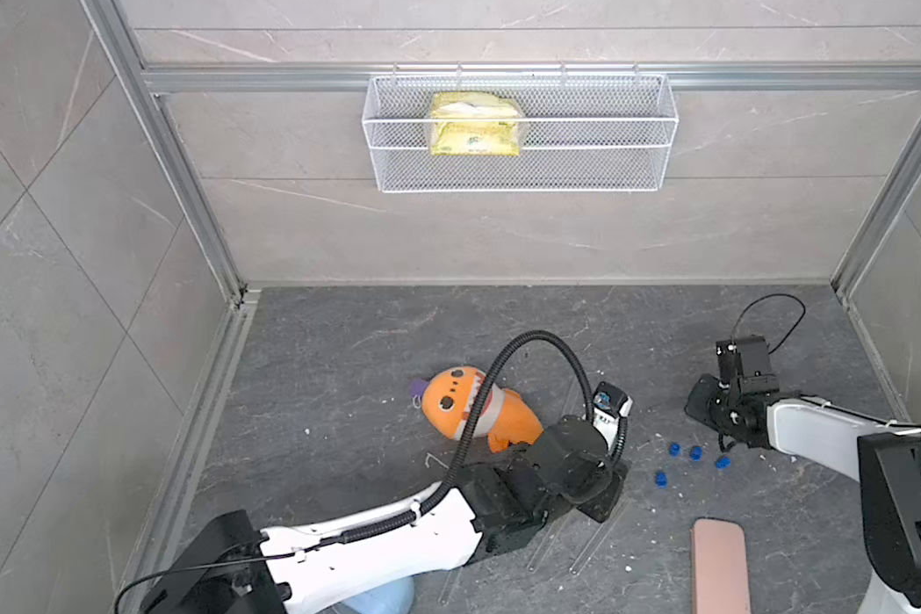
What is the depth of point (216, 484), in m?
0.975
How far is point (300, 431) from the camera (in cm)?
103.1
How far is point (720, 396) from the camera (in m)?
0.880
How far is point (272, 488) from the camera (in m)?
0.971
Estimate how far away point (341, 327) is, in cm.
117.3
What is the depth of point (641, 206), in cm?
113.6
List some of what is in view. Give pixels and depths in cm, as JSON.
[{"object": "white wire basket", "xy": [422, 133], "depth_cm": 88.7}, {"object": "yellow packet in basket", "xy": [485, 132], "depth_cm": 87.7}, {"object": "pink rectangular case", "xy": [721, 592], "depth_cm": 84.0}]
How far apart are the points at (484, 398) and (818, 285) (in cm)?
92.1
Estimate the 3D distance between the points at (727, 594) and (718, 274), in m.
0.639
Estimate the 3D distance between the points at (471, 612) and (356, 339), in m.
0.524
